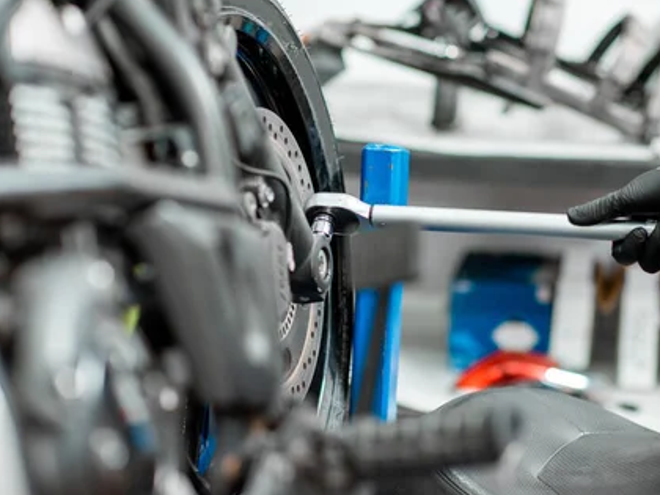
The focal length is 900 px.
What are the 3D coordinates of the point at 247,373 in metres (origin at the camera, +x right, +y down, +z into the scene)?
(-0.04, 0.06, 0.45)

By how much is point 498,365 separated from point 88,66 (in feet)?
4.98

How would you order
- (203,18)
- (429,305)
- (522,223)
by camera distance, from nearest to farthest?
(203,18), (522,223), (429,305)

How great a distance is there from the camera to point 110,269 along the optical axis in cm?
44

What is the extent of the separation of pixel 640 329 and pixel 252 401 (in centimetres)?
166

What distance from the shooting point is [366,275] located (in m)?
1.18

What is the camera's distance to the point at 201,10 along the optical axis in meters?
0.57

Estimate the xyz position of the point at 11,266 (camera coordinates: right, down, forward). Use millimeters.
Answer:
(-147, 9, 421)

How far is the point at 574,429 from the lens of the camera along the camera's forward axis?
997mm

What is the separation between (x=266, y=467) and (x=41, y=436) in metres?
0.11

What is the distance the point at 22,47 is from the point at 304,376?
686mm

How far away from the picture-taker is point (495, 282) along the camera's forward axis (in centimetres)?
205

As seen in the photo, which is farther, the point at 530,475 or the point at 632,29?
the point at 632,29

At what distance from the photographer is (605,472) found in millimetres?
895

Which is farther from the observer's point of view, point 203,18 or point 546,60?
point 546,60

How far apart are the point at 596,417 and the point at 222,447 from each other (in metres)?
0.66

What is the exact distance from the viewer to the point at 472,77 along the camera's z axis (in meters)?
1.91

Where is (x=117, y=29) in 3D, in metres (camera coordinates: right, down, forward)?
(-0.12, -0.13, 0.53)

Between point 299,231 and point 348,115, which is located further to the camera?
point 348,115

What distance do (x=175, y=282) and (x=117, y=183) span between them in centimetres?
5

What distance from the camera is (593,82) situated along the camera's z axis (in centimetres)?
199

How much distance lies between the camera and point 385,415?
1163 millimetres

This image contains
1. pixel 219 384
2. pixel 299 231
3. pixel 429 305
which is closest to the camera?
pixel 219 384
